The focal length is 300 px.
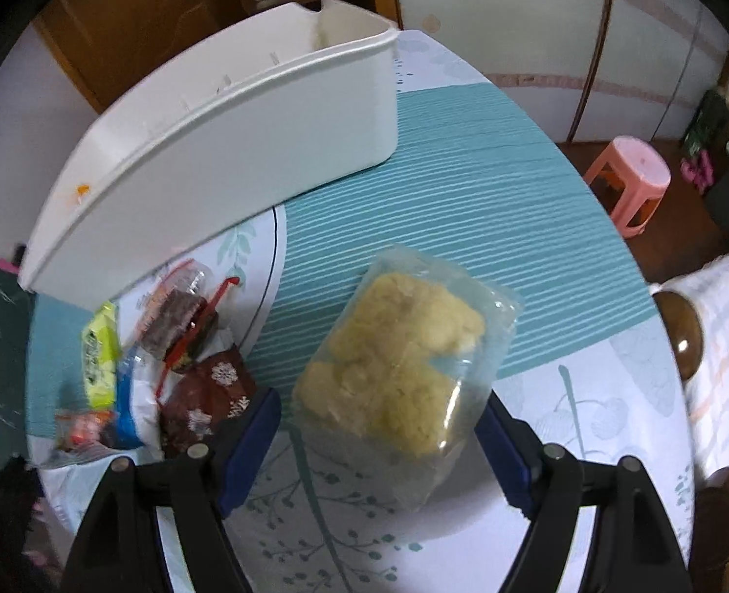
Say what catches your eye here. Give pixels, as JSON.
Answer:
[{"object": "wooden chair knob", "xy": [682, 335]}, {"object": "pink stool", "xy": [629, 178]}]

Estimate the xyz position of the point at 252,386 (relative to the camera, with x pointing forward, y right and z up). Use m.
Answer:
(0.126, -0.051, -0.040)

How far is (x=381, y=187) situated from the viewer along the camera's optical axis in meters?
0.17

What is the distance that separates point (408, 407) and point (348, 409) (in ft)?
0.07

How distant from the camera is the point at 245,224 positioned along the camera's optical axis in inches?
7.10

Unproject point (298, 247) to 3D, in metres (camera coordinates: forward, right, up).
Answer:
(0.164, -0.037, 0.027)

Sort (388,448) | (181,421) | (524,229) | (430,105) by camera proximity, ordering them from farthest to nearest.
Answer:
(430,105)
(524,229)
(181,421)
(388,448)

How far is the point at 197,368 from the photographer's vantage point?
0.13 meters

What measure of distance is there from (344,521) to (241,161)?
182 mm

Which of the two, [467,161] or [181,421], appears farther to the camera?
[467,161]

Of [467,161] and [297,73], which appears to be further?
[467,161]

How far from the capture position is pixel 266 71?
95mm

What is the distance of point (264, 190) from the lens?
16.2 cm

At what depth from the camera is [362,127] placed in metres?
0.14

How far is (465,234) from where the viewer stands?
0.15 metres

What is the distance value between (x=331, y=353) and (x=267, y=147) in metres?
0.11

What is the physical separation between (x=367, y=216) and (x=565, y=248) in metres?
0.11

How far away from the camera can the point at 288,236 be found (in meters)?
0.17
